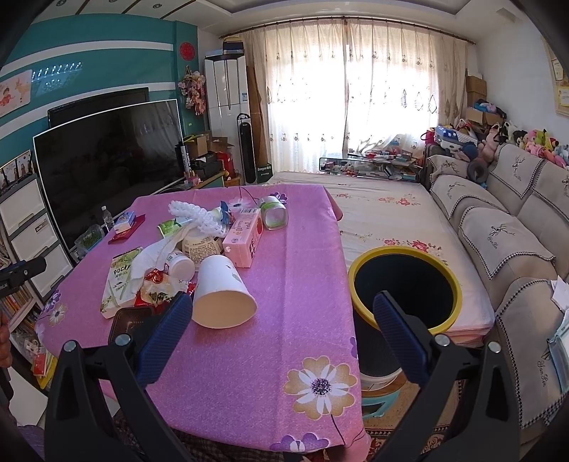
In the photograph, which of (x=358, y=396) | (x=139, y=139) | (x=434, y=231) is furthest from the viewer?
(x=139, y=139)

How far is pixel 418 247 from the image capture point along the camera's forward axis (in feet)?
3.865

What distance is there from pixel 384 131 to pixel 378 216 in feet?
5.128

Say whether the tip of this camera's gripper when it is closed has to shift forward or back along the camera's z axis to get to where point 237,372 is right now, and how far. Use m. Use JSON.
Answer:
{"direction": "forward", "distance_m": 0.069}

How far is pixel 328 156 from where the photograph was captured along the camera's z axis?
2785mm

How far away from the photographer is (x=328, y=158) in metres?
2.645

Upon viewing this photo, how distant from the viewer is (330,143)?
8.857 feet

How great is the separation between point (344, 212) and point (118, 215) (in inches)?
69.86

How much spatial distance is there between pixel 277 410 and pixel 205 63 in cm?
295.3

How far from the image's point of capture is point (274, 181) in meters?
2.416

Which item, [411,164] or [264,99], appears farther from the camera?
[264,99]

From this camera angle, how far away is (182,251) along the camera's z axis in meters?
0.351

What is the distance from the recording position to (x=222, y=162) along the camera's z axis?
229.0cm

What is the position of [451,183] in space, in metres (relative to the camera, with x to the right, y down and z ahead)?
(1.424, -0.412, 1.390)

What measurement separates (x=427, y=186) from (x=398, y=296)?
2142 mm

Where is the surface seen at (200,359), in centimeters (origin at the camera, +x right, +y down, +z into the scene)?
(-9.5, 14.8, 21.1)

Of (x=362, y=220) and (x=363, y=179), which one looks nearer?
(x=362, y=220)

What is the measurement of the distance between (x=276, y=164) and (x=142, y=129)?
6.332 ft

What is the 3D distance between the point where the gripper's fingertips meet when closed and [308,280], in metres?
0.195

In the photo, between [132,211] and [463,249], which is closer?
[132,211]

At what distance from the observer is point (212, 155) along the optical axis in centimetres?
219.2

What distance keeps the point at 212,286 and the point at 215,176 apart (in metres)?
2.105

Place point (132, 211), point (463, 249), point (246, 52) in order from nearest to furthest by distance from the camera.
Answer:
point (132, 211) < point (463, 249) < point (246, 52)

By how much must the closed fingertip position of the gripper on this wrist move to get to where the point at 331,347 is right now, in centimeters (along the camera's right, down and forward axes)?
(5.5, 9.4, 9.1)

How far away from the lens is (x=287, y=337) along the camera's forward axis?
0.236m

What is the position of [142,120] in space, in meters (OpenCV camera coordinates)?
(-1.202, -0.963, 1.417)

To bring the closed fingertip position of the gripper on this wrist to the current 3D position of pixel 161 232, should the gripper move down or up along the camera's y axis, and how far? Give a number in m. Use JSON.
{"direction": "up", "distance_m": 0.037}
